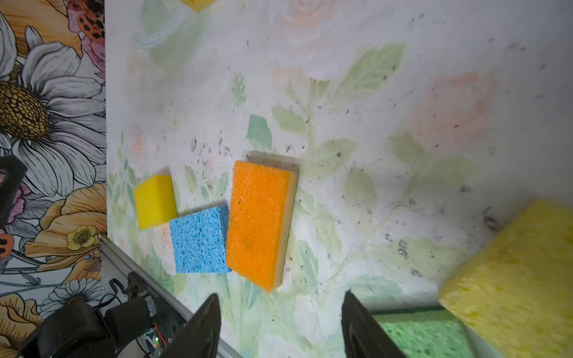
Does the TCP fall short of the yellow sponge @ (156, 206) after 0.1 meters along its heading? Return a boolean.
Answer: true
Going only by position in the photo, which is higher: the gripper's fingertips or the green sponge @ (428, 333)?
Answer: the gripper's fingertips
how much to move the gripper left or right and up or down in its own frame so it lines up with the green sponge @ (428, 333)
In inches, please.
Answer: right 3.8, down 1.8
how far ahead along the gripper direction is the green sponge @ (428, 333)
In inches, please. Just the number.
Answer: 0.5
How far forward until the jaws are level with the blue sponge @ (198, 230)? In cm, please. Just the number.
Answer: 15.7
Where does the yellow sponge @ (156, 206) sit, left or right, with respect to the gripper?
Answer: left
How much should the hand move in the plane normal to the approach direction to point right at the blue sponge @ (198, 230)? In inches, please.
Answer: left 4.3, down 3.1
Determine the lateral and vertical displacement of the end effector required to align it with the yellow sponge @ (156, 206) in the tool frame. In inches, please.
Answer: left 7.4, down 2.9
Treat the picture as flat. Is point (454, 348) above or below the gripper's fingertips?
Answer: below
